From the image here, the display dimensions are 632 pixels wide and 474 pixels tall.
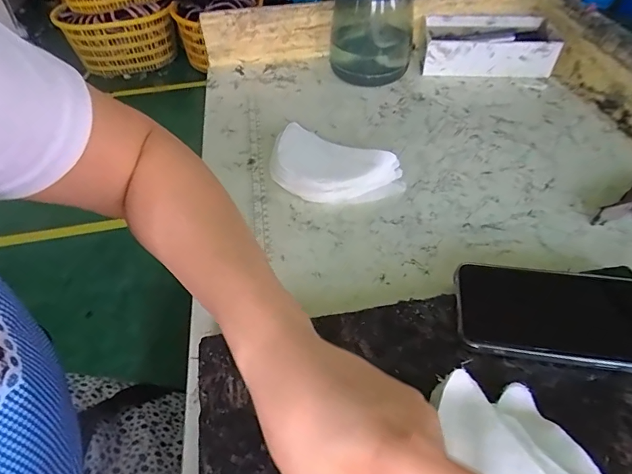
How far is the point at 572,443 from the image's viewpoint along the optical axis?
237mm

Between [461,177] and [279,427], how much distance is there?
1.181 ft

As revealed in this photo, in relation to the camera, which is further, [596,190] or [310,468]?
[596,190]

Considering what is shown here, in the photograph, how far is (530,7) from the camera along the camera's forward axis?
0.63 meters

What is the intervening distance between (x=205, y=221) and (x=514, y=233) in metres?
0.30

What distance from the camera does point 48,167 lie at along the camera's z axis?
9.21 inches

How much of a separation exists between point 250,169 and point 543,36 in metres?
0.46

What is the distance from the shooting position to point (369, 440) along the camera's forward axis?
178 millimetres

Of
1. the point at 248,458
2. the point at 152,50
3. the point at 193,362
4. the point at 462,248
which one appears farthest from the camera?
the point at 152,50

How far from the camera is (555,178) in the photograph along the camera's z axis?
450 mm

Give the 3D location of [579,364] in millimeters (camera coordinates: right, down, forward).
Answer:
(182, 88, 282)

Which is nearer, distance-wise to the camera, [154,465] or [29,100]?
[29,100]

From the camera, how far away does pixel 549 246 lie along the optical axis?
0.40m

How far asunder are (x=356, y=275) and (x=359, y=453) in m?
0.20

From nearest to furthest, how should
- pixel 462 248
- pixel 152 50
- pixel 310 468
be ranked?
pixel 310 468
pixel 462 248
pixel 152 50

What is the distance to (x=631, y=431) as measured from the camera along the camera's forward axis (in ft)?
0.85

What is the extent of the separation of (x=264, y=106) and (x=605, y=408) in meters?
0.51

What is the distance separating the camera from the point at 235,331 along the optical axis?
21.6 cm

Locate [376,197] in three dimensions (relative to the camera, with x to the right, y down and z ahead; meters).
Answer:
(0.066, -0.043, 0.445)

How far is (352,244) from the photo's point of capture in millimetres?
399

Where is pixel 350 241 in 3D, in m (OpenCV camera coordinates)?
(0.033, 0.004, 0.401)

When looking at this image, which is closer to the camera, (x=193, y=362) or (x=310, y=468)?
(x=310, y=468)
